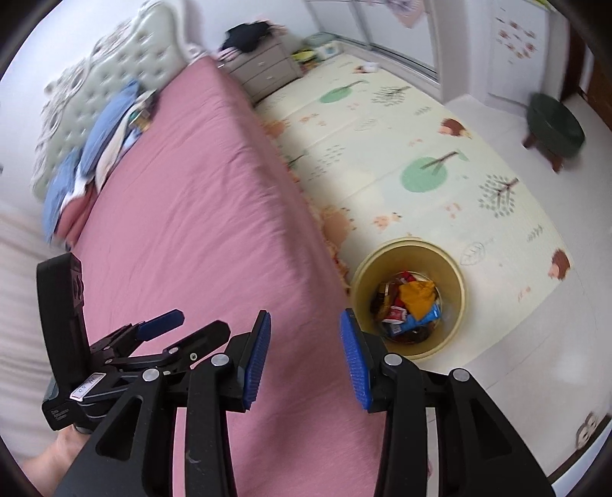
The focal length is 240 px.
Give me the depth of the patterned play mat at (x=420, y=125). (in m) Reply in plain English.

Close to 0.853 meters.

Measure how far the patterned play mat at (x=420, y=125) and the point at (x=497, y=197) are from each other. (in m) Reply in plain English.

Close to 0.468 meters.

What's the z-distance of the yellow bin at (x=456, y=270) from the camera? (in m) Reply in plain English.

0.448 meters or so.

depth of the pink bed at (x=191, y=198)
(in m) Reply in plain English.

Around 0.483 meters.

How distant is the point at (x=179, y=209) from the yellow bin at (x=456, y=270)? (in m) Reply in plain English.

I'd say 0.655 meters.

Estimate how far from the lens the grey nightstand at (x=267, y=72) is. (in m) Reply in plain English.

About 1.185 meters from the camera.

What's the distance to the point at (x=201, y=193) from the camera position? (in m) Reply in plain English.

About 0.475 meters.

